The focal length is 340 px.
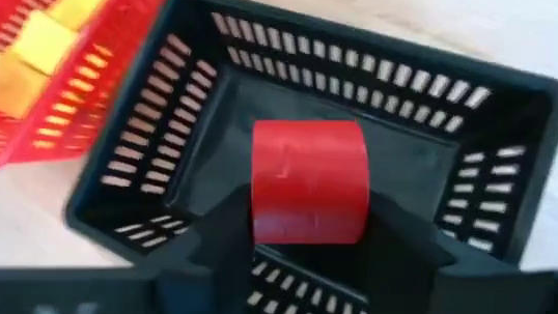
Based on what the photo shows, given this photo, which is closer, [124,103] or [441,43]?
[124,103]

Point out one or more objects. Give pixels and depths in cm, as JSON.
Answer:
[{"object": "red block", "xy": [309, 179], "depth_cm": 8.6}, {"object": "black basket", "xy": [521, 187], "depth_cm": 11.1}]

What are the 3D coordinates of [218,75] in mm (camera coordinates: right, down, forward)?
(-35, -48, 192)

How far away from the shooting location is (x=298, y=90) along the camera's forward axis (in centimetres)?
18.6

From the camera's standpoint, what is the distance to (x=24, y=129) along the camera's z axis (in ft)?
0.476

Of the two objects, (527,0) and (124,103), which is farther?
(527,0)

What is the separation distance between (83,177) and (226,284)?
9.8 cm

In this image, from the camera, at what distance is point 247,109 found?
19.0 cm

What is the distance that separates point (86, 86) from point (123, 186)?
0.180 ft

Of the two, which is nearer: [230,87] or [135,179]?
[135,179]

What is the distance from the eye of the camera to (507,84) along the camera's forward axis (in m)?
0.117

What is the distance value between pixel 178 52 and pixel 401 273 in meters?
0.140

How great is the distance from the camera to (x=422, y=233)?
0.074 meters

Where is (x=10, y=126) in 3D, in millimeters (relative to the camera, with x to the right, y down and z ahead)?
(-150, -17, 181)

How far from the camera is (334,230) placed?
0.091m

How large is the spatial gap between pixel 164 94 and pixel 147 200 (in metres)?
0.056

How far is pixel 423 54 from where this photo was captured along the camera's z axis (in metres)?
0.121

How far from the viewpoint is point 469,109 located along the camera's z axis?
5.51 inches
